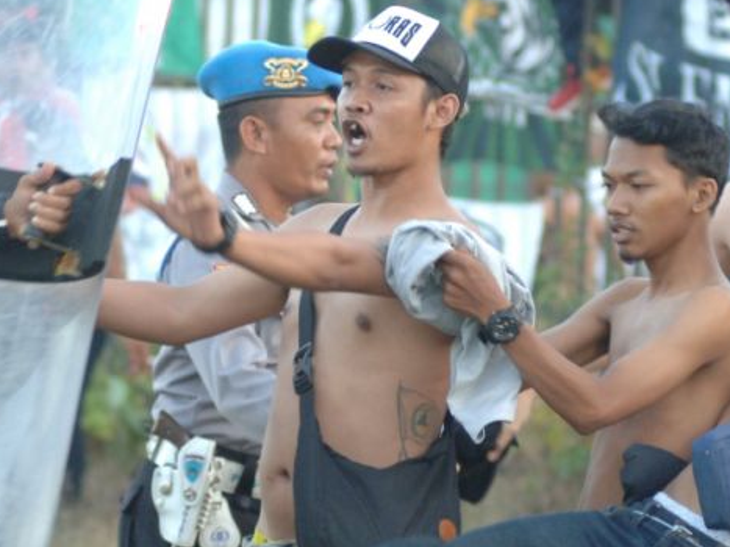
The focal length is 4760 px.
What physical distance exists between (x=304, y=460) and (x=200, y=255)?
163 centimetres

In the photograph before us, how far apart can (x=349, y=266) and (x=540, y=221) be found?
450 inches

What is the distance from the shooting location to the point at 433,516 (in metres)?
9.33

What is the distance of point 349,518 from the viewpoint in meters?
9.17

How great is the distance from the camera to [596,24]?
786 inches

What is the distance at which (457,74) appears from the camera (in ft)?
31.1

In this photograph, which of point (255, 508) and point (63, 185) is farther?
point (255, 508)

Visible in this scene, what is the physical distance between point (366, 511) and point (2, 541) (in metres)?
0.71

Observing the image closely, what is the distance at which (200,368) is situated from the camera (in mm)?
10766

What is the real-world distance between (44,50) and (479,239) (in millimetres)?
911

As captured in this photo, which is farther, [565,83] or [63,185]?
[565,83]

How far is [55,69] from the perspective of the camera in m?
9.13

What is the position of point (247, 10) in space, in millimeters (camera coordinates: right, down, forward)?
(-540, -1213, 21931)

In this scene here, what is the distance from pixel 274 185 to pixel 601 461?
4.82 ft

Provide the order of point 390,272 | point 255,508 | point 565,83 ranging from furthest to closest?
point 565,83
point 255,508
point 390,272

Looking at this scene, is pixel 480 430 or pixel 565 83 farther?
pixel 565 83

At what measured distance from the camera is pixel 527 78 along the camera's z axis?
20.4 meters

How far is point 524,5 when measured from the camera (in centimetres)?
2033

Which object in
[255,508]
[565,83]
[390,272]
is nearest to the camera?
[390,272]

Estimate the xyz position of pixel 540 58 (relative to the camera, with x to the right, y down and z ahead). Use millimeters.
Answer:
(746, -915, 20306)

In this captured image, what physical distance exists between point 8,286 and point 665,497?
1.34 metres

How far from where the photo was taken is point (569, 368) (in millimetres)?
8913

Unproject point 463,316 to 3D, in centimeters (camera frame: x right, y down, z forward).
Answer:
(19, 8, 899)
